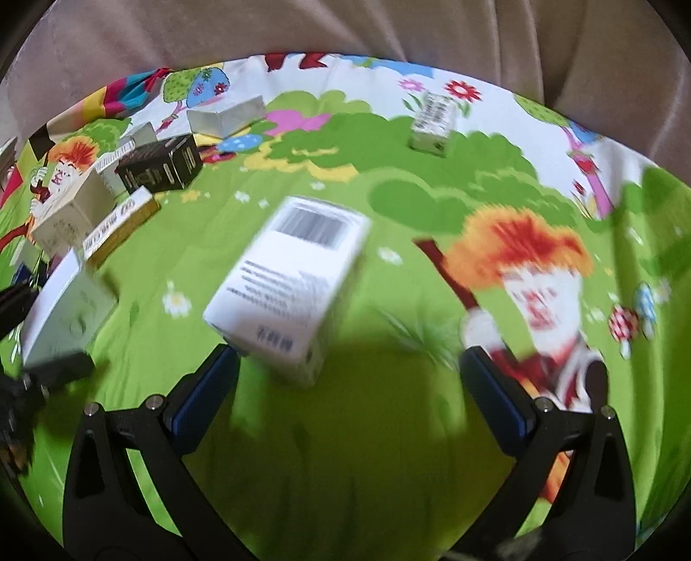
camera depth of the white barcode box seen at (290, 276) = 9.0 cm
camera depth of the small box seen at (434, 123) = 19.8 cm
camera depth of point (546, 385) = 9.7 cm
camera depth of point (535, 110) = 22.0 cm
